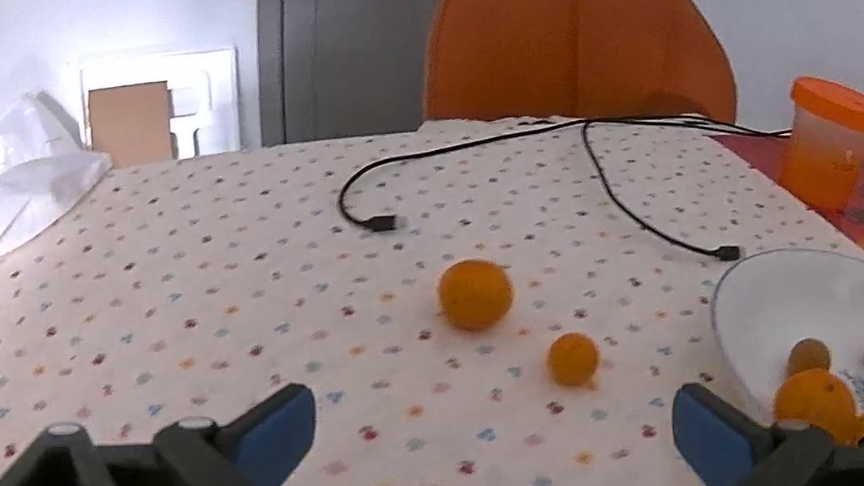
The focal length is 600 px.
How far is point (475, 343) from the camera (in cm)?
31.4
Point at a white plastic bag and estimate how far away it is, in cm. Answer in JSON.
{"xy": [32, 195], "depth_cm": 33.3}
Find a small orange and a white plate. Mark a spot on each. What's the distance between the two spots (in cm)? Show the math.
Small orange: at (474, 290), depth ≈ 30.8 cm
White plate: at (780, 297), depth ≈ 33.9 cm
Difference in the image plane ≈ 18.5 cm
Depth difference = 33.9 − 30.8 = 3.1 cm
Straight-line distance = √(difference in the image plane² + depth difference²) = √(18.5² + 3.1²) = 18.8 cm
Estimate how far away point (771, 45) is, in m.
1.05
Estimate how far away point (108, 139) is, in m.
1.39
